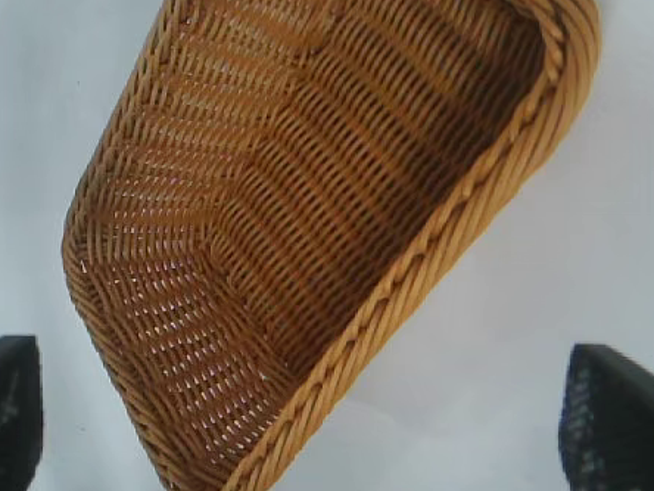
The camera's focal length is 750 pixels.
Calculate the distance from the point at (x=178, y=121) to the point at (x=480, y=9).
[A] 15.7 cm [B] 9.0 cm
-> [A]
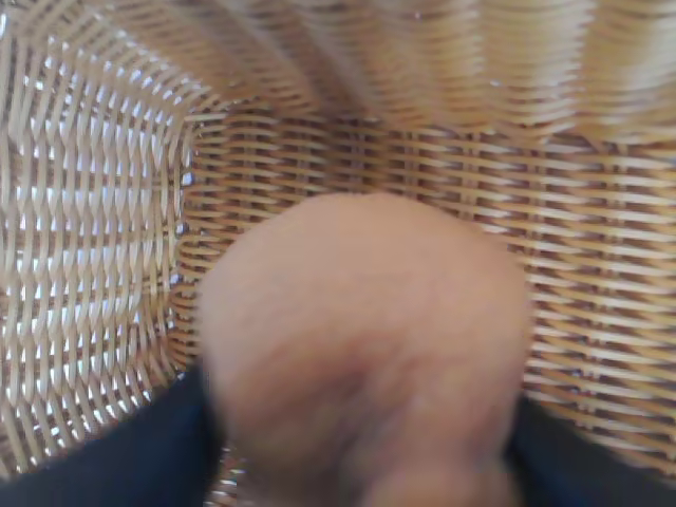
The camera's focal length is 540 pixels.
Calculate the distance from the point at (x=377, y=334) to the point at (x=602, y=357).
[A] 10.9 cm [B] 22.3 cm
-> [A]
